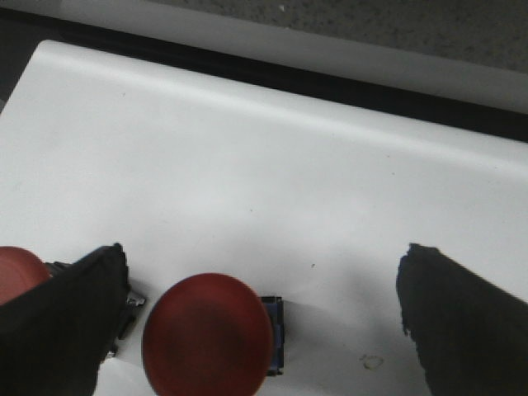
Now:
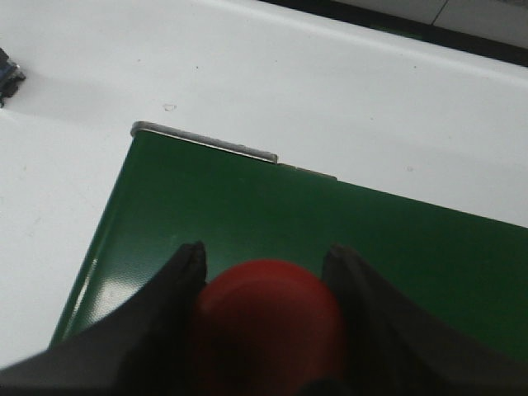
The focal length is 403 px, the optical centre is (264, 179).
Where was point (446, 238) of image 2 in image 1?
out of view
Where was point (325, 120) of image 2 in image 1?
out of view
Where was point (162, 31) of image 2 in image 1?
[343, 205]
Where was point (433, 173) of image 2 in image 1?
out of view
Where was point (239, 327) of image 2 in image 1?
moved
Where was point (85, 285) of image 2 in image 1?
out of view
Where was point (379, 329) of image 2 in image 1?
on the gripper
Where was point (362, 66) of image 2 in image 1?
out of view
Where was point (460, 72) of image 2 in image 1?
out of view
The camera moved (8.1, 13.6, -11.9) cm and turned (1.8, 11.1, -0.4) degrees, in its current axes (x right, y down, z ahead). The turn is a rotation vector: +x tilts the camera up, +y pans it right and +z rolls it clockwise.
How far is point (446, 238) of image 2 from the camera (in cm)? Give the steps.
In image 1: out of view, so can't triangulate
Depth ≈ 20.5 cm
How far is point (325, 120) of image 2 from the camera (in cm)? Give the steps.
In image 1: out of view, so can't triangulate
Depth ≈ 30.2 cm
